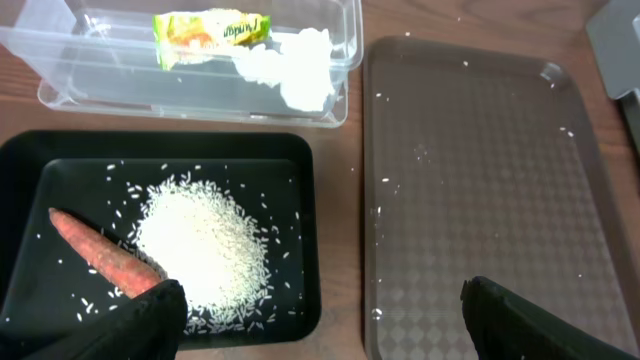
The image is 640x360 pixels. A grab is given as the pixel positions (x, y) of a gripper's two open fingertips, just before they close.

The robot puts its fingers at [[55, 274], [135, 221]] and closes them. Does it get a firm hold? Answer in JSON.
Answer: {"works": true}

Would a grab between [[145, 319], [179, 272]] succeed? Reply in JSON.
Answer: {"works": false, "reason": "slips"}

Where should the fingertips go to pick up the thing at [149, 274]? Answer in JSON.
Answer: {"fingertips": [[80, 272], [119, 230]]}

